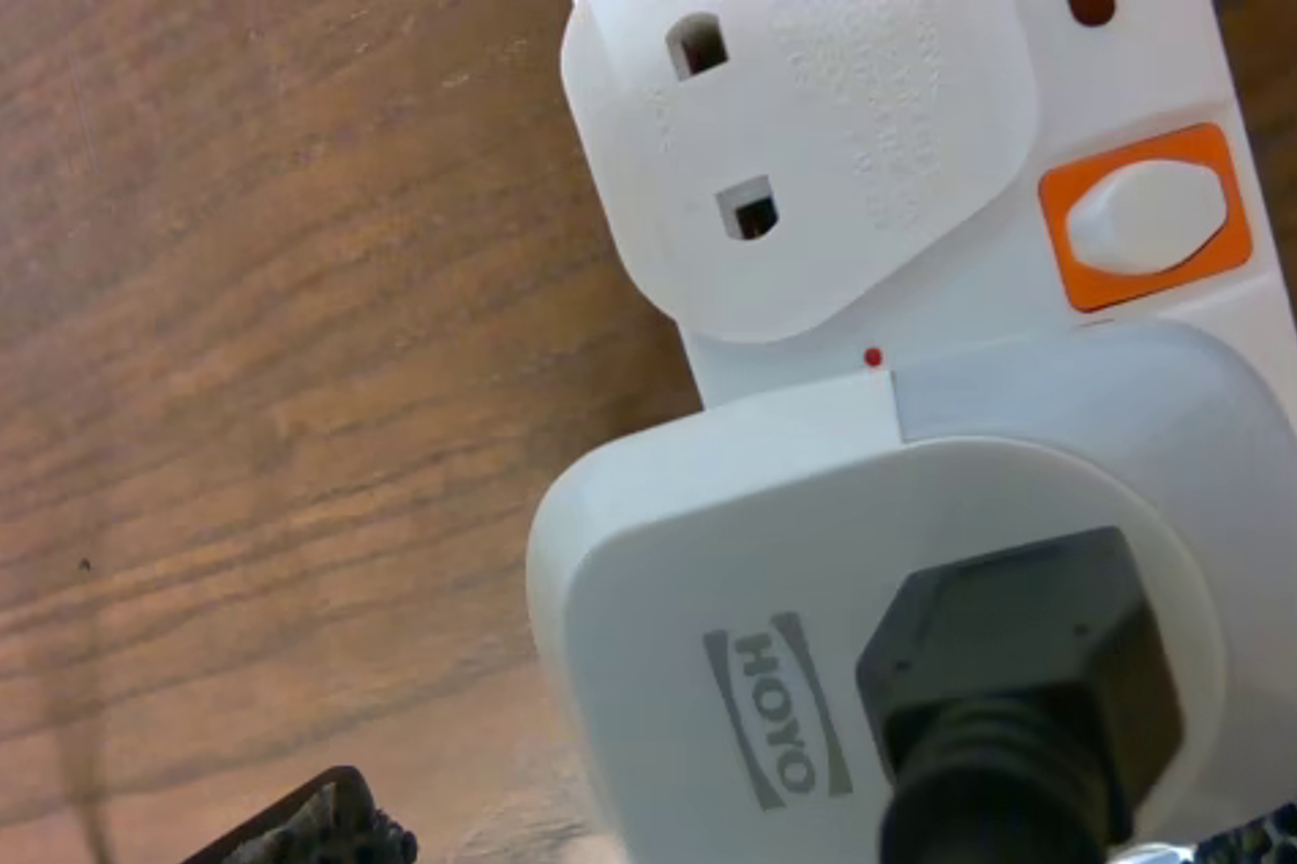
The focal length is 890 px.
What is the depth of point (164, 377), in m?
0.153
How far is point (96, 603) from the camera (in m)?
0.164
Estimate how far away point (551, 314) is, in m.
0.135
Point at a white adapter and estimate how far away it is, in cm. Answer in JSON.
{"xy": [933, 200], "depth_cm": 9.3}
